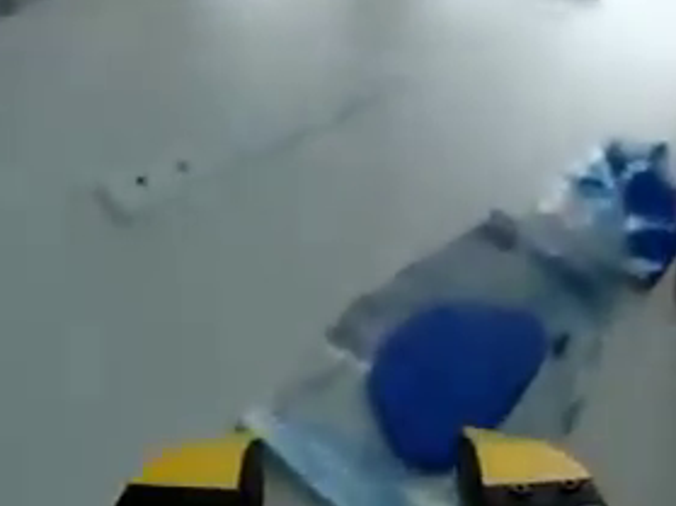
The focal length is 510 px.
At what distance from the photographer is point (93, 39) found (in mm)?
548

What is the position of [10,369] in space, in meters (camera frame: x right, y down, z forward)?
(-0.192, 0.071, 0.254)

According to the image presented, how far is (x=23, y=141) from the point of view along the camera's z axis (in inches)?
15.81

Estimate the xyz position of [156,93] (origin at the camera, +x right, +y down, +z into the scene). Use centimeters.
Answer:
(-17.4, -15.0, 45.2)

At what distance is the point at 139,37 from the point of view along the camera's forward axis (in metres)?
0.54

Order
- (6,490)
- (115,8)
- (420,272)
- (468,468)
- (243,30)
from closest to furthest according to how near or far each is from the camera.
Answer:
(468,468), (6,490), (420,272), (243,30), (115,8)

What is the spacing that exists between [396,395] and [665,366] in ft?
0.56

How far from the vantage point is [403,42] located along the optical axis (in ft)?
1.75

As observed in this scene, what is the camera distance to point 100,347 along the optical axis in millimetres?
269

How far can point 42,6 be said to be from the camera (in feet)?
2.16

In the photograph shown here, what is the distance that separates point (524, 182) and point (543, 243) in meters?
0.09

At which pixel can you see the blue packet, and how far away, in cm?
(633,199), 33.4 cm

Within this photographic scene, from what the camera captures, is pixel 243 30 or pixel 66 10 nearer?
pixel 243 30

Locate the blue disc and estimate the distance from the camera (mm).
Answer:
(456, 376), 250 mm

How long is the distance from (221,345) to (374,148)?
202mm

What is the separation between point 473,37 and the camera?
55.4 cm

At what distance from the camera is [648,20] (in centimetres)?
67.6

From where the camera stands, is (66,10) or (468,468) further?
(66,10)

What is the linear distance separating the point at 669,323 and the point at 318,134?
11.82 inches

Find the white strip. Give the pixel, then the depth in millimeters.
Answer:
(158,185), 362 millimeters
